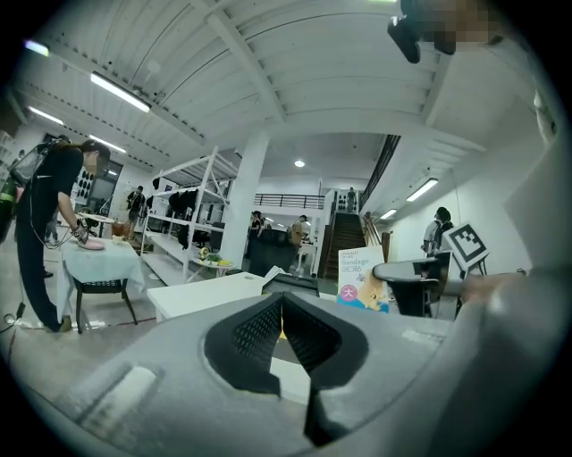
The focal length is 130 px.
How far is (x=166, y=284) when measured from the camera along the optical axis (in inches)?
61.44

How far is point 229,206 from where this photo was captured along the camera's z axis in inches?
68.98

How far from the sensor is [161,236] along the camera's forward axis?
210.5 cm

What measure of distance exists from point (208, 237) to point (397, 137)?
5.257m

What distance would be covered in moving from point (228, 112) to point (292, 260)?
2529 mm

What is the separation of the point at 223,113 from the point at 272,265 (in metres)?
2.545

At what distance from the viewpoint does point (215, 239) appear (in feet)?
6.572

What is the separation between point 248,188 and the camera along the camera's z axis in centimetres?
179.3

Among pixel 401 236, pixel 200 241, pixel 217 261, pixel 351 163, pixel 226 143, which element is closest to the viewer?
pixel 217 261

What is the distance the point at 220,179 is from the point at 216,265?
163.1cm

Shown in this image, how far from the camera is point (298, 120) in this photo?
1699 mm

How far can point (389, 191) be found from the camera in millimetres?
3182

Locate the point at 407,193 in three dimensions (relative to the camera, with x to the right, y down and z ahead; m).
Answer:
(3.530, -0.946, 2.971)

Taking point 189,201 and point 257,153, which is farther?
point 257,153

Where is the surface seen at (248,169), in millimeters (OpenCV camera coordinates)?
(-488, -818, 1805)

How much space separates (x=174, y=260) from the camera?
2.749 m

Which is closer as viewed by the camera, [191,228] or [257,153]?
[191,228]

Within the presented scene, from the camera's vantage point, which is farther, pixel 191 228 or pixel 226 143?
pixel 226 143

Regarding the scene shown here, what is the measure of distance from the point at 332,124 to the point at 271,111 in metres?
0.870

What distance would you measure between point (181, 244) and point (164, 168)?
14.902ft

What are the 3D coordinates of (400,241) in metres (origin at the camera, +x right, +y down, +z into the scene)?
(4.052, 0.517, 3.789)

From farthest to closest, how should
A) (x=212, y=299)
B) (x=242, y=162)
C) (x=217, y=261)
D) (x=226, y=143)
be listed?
1. (x=226, y=143)
2. (x=242, y=162)
3. (x=217, y=261)
4. (x=212, y=299)

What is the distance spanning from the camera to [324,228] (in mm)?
3168
